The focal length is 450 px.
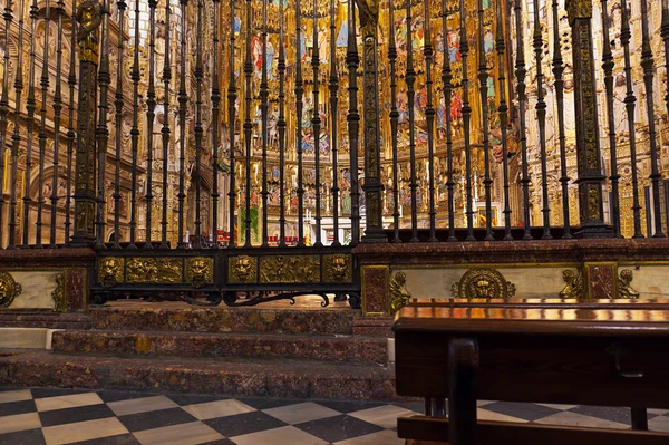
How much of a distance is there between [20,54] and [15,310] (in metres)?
2.65

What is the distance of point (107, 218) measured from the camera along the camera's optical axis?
422 inches

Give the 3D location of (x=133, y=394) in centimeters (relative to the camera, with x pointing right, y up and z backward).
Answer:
(-138, -117, -309)

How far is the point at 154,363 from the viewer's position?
3.31m

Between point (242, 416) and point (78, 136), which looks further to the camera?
point (78, 136)

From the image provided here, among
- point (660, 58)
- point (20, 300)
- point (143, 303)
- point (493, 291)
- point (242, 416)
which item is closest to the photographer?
point (242, 416)

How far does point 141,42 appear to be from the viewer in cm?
1298

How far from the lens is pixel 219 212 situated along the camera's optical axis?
48.9 feet

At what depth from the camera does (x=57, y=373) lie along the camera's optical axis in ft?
10.8

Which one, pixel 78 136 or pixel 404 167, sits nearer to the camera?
pixel 78 136

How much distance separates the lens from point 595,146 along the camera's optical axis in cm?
345

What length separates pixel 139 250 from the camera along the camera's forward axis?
13.5 feet

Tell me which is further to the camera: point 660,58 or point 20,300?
point 660,58

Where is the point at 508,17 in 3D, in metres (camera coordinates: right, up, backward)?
(5.04, 5.92, -13.04)

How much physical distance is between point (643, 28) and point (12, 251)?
18.6 feet

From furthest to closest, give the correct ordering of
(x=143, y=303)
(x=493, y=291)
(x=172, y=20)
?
(x=172, y=20), (x=143, y=303), (x=493, y=291)

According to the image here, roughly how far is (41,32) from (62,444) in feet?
31.8

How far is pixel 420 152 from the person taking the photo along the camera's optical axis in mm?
14695

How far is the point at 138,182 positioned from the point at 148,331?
9.89 metres

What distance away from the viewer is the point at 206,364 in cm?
326

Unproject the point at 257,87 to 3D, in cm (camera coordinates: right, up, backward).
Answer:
(-263, 458, -1534)

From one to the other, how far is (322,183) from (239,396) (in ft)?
40.2

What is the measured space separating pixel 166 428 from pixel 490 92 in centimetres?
1317
